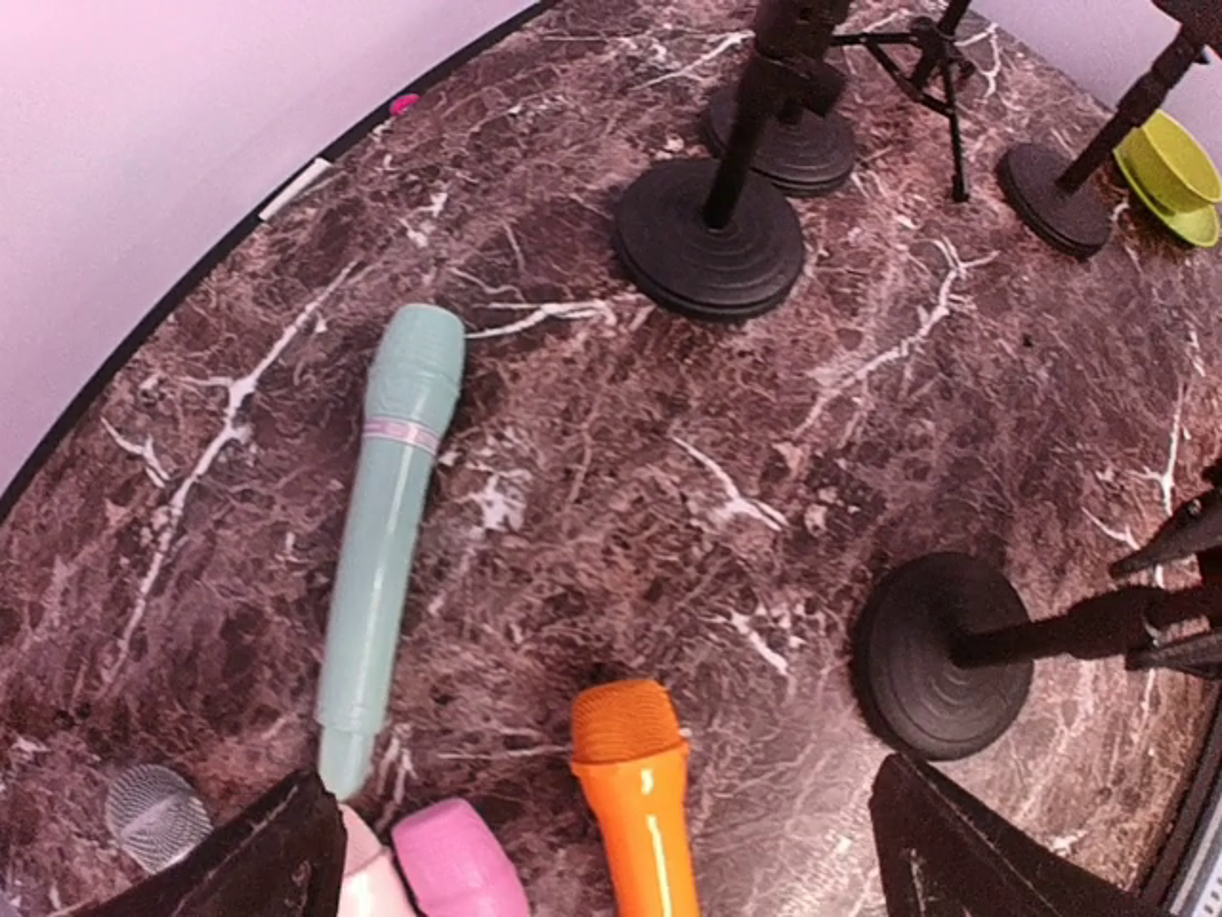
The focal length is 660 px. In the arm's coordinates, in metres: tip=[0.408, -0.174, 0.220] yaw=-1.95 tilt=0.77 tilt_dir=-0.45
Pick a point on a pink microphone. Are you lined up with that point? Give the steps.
Pink microphone: at (461, 874)
Spot straight below the gripper: (580, 737)
Gap right in the picture: about -0.049 m
Gap up in the picture: about -0.060 m
Picture right, in the arm's axes = (cos(yaw), sin(yaw)) = (cos(-1.95), sin(-1.95)) = (-0.370, -0.929)
Picture up, in the arm's axes = (-sin(yaw), cos(yaw)) = (0.929, -0.370)
Move = gap right * picture right + gap up * picture up = -0.049 * (-0.370, -0.929) + (-0.060) * (0.929, -0.370) = (-0.038, 0.068) m
New position = tip + move = (0.408, -0.174) + (-0.038, 0.068) = (0.370, -0.106) m
Length of the move = sqrt((-0.038)^2 + 0.068^2) = 0.078 m
Lined up (within 0.02 m)? 0.078 >= 0.02, so no
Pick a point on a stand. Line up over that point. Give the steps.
Stand: at (711, 243)
Spot straight below the gripper: (580, 737)
Gap right in the picture: about 0.074 m
Gap up in the picture: about 0.249 m
Picture right, in the arm's axes = (cos(yaw), sin(yaw)) = (cos(-1.95), sin(-1.95)) = (-0.370, -0.929)
Picture up, in the arm's axes = (-sin(yaw), cos(yaw)) = (0.929, -0.370)
Move = gap right * picture right + gap up * picture up = 0.074 * (-0.370, -0.929) + 0.249 * (0.929, -0.370) = (0.204, -0.161) m
New position = tip + move = (0.408, -0.174) + (0.204, -0.161) = (0.612, -0.335) m
Length of the move = sqrt(0.204^2 + (-0.161)^2) = 0.260 m
Lined up before moving (within 0.02 m)? 0.260 >= 0.02, so no
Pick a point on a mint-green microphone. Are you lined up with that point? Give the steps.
Mint-green microphone: at (417, 363)
Spot straight below the gripper: (580, 737)
Gap right in the picture: about -0.074 m
Gap up in the picture: about 0.161 m
Picture right, in the arm's axes = (cos(yaw), sin(yaw)) = (cos(-1.95), sin(-1.95)) = (-0.370, -0.929)
Picture up, in the arm's axes = (-sin(yaw), cos(yaw)) = (0.929, -0.370)
Move = gap right * picture right + gap up * picture up = -0.074 * (-0.370, -0.929) + 0.161 * (0.929, -0.370) = (0.177, 0.009) m
New position = tip + move = (0.408, -0.174) + (0.177, 0.009) = (0.585, -0.165) m
Length of the move = sqrt(0.177^2 + 0.009^2) = 0.177 m
Lined up (within 0.02 m)? 0.177 >= 0.02, so no
